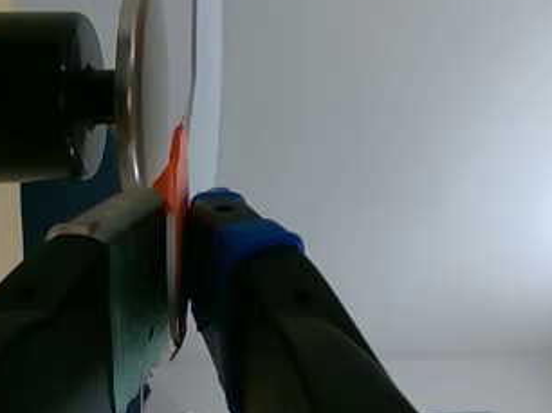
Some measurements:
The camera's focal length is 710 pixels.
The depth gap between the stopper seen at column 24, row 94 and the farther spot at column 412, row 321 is 225.4cm.
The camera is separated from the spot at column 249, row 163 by 158.1cm.
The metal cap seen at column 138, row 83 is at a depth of 13.9cm.
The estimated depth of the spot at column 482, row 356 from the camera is 268.1cm.
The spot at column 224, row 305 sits 10.5cm from the camera.
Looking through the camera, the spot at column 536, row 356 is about 269.0cm away.
